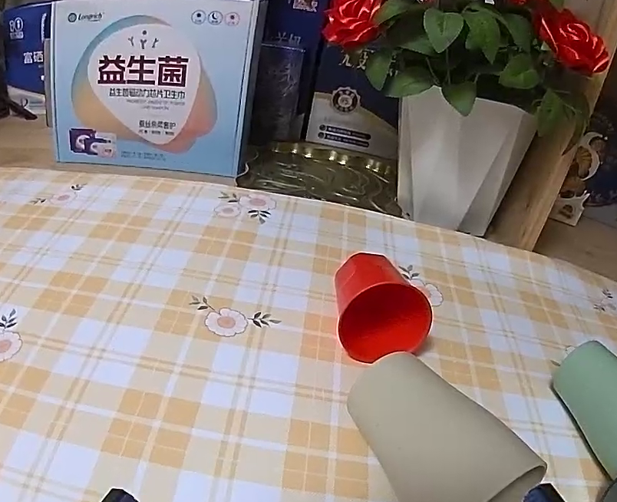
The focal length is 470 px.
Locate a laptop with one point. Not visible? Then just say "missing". missing
At which pixel can you see a rose pot, and how far away, in inches? Not visible? Then just say "missing". column 462, row 159, 19.3 inches
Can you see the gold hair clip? no
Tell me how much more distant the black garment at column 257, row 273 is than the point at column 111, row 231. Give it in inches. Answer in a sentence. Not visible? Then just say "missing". missing
Locate a beige cup and estimate the distance from the camera (inches). Not visible? Then just say "missing". column 447, row 450, 7.9 inches
